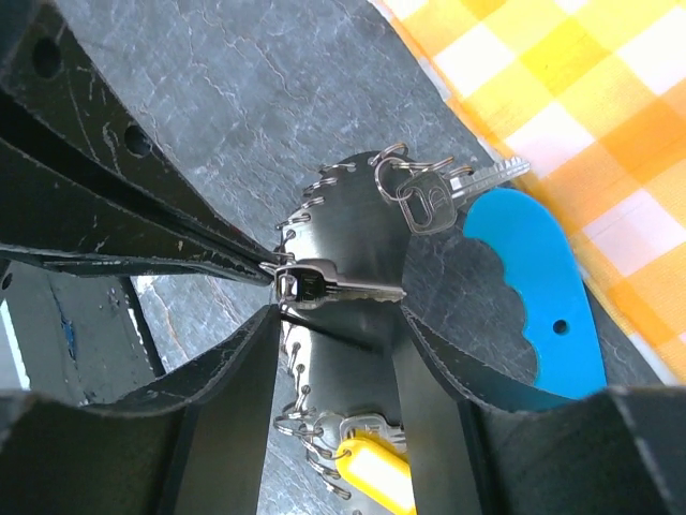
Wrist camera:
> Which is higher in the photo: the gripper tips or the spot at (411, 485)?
the gripper tips
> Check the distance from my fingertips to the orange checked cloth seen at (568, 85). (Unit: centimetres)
14
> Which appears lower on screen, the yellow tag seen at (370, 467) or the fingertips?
the yellow tag seen at (370, 467)
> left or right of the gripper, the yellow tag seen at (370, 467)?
right
